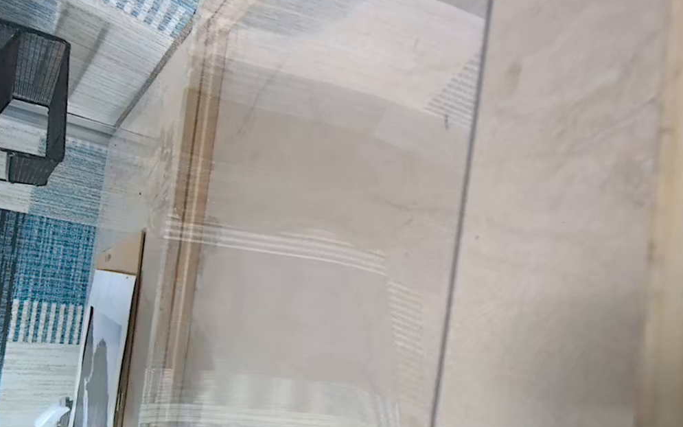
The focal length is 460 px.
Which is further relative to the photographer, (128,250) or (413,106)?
(128,250)

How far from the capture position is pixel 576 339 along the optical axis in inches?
3.93

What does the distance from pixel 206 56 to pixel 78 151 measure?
663mm

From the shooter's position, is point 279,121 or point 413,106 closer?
point 413,106

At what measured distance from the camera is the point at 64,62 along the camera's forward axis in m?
0.558

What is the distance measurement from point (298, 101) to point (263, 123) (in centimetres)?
4.1

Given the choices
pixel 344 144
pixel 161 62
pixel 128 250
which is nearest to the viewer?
pixel 344 144

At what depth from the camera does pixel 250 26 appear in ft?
1.061

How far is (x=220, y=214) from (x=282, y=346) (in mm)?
124

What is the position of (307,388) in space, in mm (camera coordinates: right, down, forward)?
(-14, 69, 188)

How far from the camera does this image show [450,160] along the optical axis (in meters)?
0.146

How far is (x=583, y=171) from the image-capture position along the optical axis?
0.108m

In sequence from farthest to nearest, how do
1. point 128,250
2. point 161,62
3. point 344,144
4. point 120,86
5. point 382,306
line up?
point 120,86, point 161,62, point 128,250, point 344,144, point 382,306

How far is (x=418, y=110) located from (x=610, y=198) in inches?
3.03

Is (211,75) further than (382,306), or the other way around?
(211,75)

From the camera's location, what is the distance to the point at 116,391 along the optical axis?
478 mm

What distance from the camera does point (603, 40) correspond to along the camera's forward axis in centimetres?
11.2

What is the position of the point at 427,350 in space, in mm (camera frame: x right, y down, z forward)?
(27, 40, 136)

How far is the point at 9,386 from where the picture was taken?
0.812 meters

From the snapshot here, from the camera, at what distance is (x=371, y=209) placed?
0.175 m

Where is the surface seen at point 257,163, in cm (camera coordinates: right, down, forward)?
(-4.7, -2.5, 27.4)

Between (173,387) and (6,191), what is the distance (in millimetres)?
705

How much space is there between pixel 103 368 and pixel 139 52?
361 mm
